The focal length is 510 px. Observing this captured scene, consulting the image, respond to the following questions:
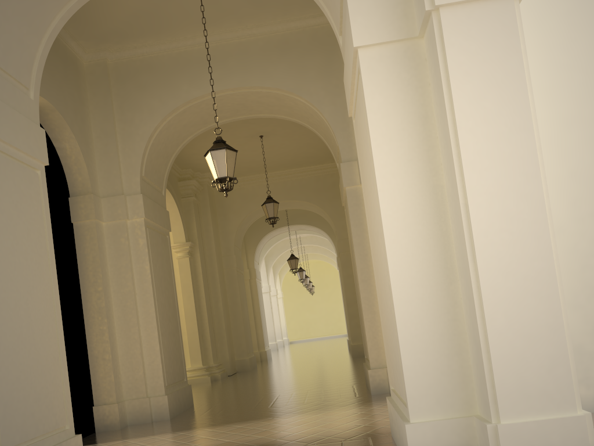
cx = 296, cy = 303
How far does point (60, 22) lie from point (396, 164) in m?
4.46

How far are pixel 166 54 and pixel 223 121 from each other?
1667 millimetres

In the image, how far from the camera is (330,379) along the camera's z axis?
11645mm

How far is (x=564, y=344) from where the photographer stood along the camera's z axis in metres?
3.70

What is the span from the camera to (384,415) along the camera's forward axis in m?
6.71

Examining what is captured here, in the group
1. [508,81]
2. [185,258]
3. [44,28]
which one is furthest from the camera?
[185,258]

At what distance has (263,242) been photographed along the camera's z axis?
2263 cm

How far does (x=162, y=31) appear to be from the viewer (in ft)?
28.4

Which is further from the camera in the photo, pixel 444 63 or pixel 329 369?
pixel 329 369

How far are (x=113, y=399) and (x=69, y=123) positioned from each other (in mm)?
4568

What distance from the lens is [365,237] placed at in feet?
28.6

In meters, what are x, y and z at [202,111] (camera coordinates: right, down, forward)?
(-1.78, -3.63, 9.60)

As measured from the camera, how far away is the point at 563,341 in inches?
146

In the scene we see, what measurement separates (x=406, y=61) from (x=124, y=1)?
5663mm

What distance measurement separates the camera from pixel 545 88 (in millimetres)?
5532

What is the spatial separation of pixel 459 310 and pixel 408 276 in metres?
0.50

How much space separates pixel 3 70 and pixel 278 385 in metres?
8.28

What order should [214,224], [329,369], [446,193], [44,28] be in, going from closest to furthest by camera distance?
[446,193], [44,28], [329,369], [214,224]

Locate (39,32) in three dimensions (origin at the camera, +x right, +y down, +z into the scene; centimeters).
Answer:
(-289, -305, 570)

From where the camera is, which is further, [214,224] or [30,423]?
[214,224]

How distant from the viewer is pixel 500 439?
3.68m

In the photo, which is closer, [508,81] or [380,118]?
[508,81]

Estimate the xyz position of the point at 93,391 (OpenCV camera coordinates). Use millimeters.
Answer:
(-3429, 1465, 8568)
